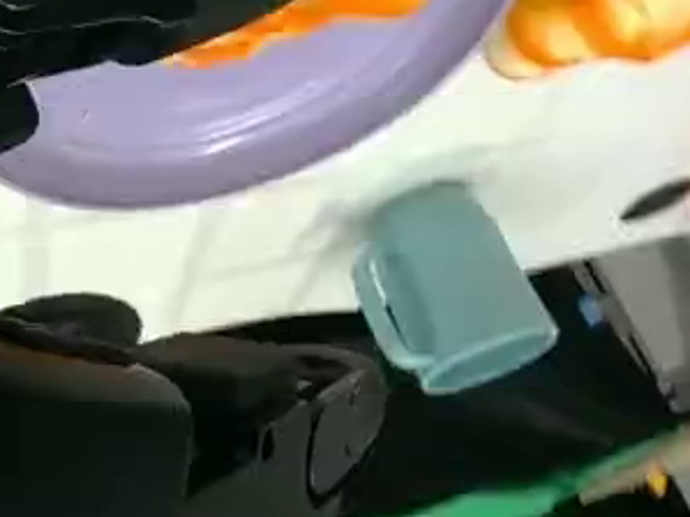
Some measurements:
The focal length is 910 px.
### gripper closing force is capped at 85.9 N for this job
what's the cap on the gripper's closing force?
it's capped at 85.9 N.

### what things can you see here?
there's a purple plate with something orange on it, a blue-green mug, another orange and cream item, and some black gripper parts.

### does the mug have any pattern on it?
no, the mug looks plain with no visible pattern.

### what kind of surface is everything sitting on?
it's a white, flat surface like a tabletop, with a dark area past its edge.

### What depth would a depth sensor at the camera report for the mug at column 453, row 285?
around 0.481 m

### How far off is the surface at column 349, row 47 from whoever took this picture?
around 0.341 m

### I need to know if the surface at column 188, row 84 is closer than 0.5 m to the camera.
yes

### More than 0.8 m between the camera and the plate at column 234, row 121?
no

